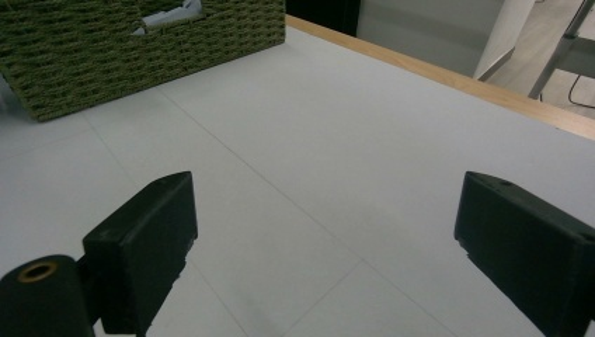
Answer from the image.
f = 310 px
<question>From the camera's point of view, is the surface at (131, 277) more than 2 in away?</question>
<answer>yes</answer>
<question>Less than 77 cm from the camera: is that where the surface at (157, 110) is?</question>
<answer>yes</answer>
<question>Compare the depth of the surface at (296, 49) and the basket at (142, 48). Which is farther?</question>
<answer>surface at (296, 49)</answer>
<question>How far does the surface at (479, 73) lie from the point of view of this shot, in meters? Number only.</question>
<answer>1.627</answer>
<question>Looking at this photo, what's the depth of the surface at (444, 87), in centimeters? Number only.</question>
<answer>41.5</answer>
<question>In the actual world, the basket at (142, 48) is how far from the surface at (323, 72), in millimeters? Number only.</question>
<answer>240</answer>
